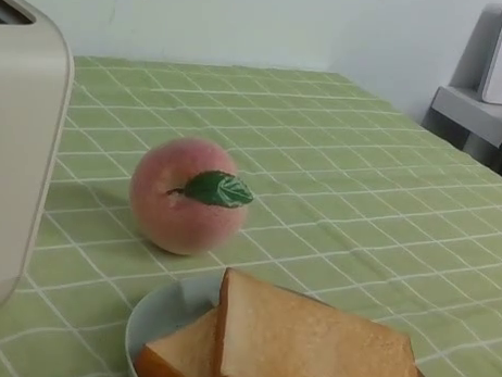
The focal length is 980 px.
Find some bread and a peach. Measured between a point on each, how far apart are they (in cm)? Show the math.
Bread: at (315, 373), depth ≈ 51.0 cm
Peach: at (189, 193), depth ≈ 62.5 cm
Offset across the image ≈ 10.6 cm
Depth offset = 62.5 - 51.0 = 11.5 cm
Straight-line distance = √(offset across the image² + depth offset²) = √(10.6² + 11.5²) = 15.6 cm
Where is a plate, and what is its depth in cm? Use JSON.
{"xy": [175, 302], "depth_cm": 57.4}
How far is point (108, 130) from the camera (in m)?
0.810
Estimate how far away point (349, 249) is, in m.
0.750
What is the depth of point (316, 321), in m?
0.560
